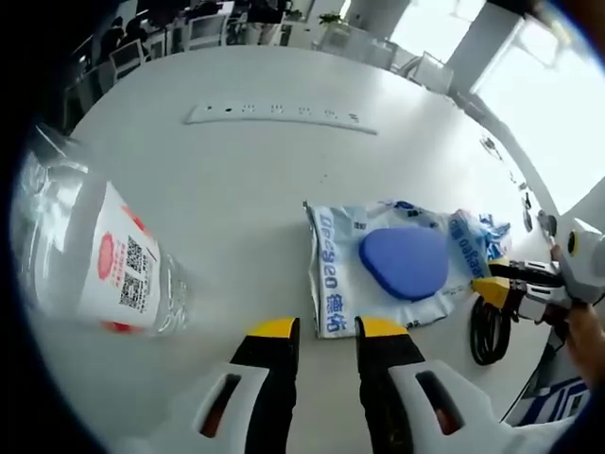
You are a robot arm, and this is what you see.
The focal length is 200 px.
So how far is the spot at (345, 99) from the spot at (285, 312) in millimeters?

They're about 373 millimeters apart.

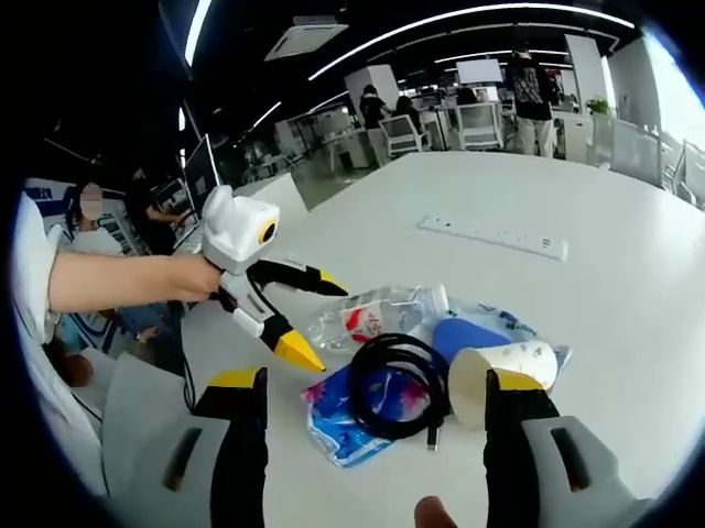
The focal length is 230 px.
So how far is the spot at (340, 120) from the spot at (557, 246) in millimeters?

They're about 5521 millimeters apart.

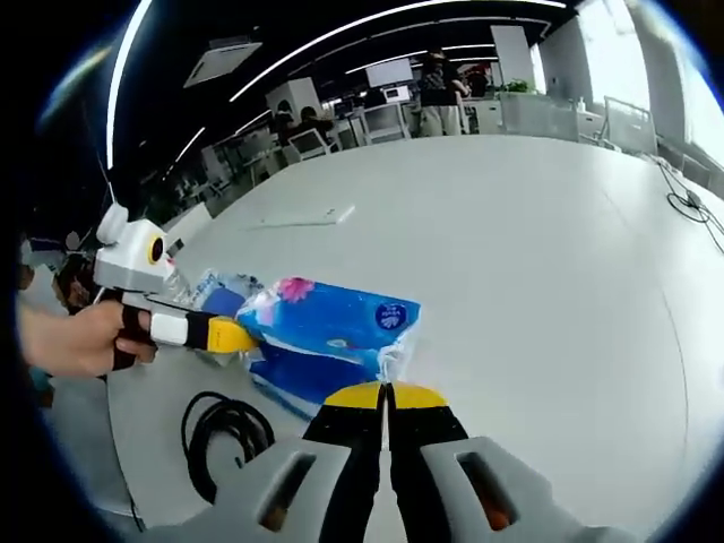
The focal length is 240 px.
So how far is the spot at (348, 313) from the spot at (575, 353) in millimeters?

They're about 174 millimeters apart.

